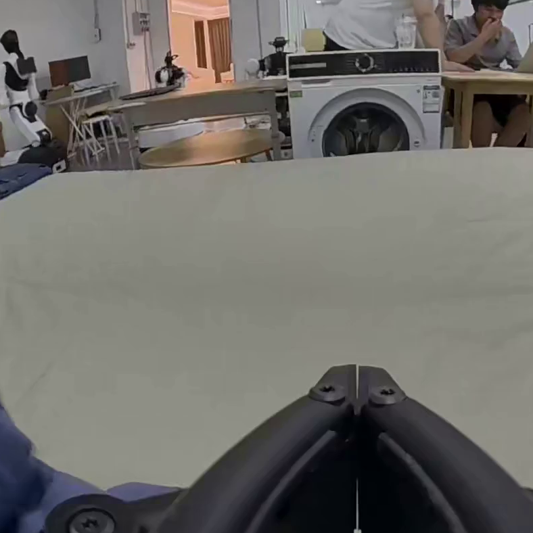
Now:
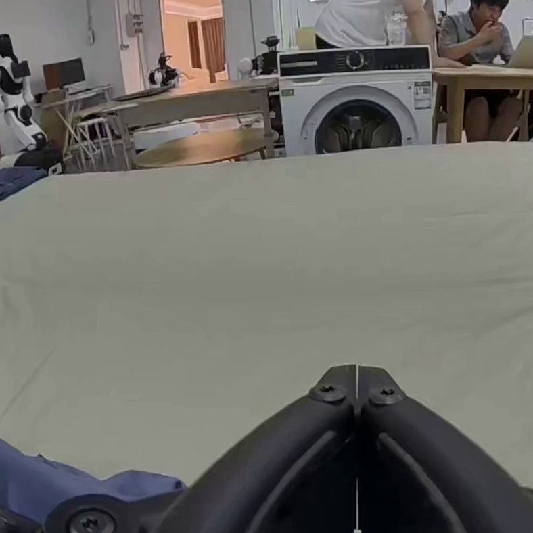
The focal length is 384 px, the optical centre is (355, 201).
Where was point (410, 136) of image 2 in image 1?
[418, 140]
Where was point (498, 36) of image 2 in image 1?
[499, 38]
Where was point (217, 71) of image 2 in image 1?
[223, 71]
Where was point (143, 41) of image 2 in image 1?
[149, 40]
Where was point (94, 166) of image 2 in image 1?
[98, 164]
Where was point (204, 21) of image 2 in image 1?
[211, 20]
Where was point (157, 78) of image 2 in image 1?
[163, 77]
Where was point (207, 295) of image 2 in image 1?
[217, 300]
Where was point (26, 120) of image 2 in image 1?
[30, 117]
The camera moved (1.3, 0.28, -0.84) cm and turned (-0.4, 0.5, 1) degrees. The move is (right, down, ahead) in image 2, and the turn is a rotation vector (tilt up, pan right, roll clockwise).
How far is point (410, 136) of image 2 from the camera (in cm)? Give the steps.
Same point in image 1: (418, 140)
Lens distortion: small
Corrected for the turn = (418, 140) rotated by (0.4, -0.5, -1) degrees = (414, 136)
Disparity in x = 414 − 410 = 4 px, too small to triangulate
Depth ≈ 147.7 cm
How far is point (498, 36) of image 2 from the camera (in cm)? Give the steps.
Same point in image 1: (499, 38)
Lens distortion: too large to triangulate
Depth ≈ 204.8 cm
